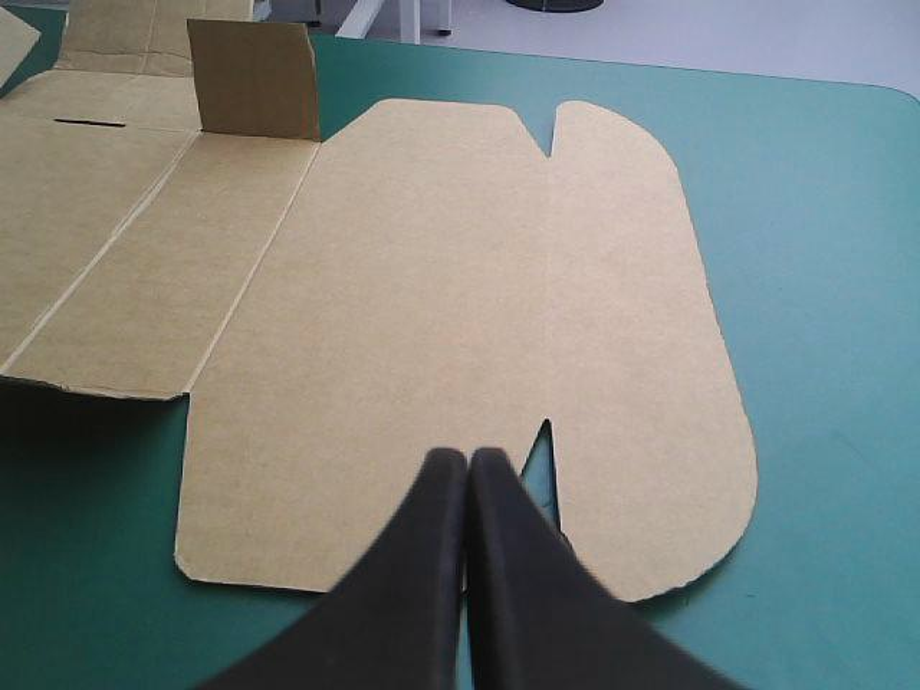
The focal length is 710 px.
> if the hand moves 20 cm straight ahead, does it still fall short of the lid near (460,288)
Yes
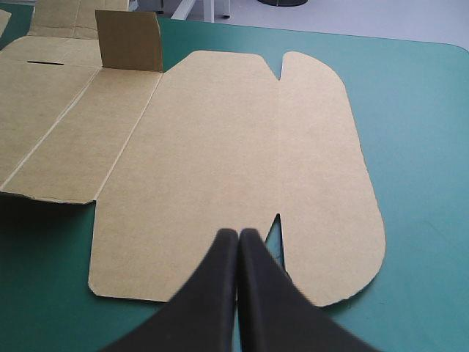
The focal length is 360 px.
> if the hand moves 10 cm straight ahead, does it still fall short of the lid near (234,147)
Yes
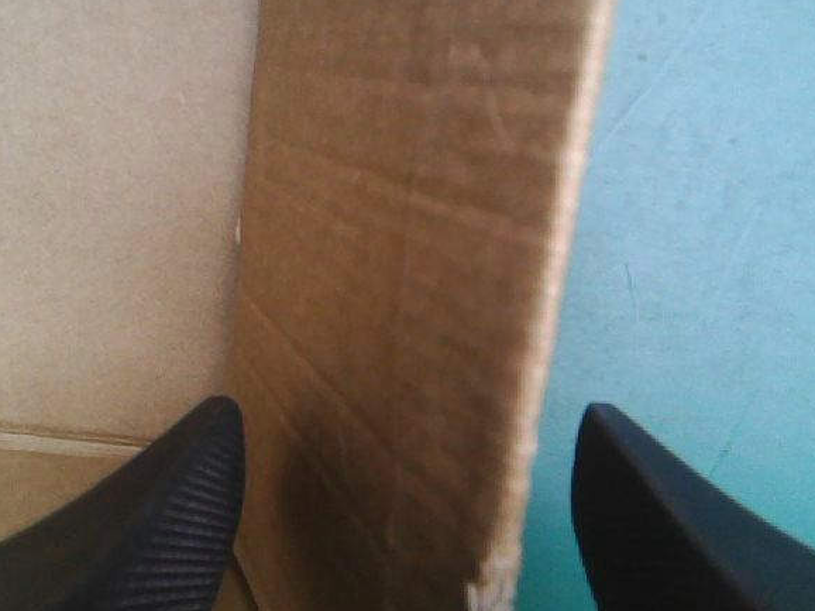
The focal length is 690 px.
> if the hand moves 10 cm straight ahead, does it still fall short of the teal-green cover near (728,172)
No
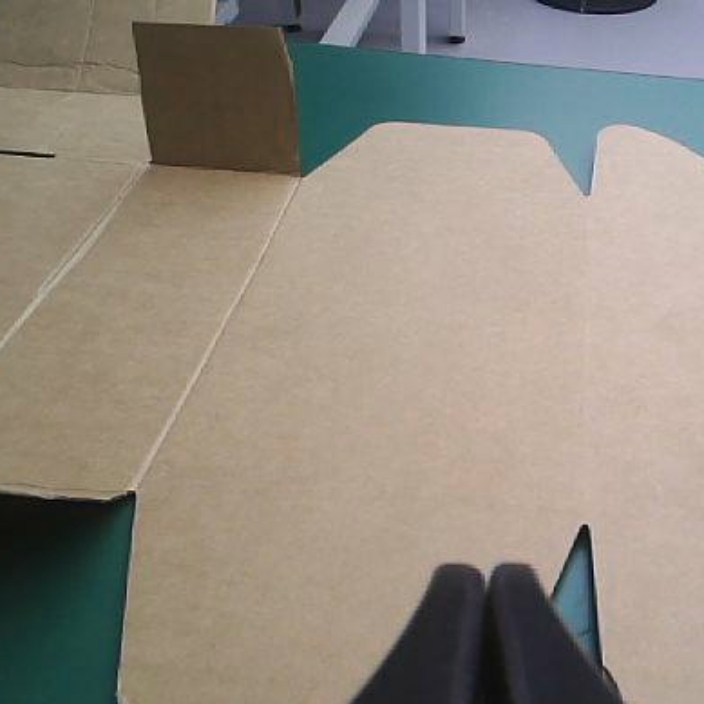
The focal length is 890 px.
> if the hand moves 40 cm straight ahead, does it still fall short of the notch near (578,563)
No
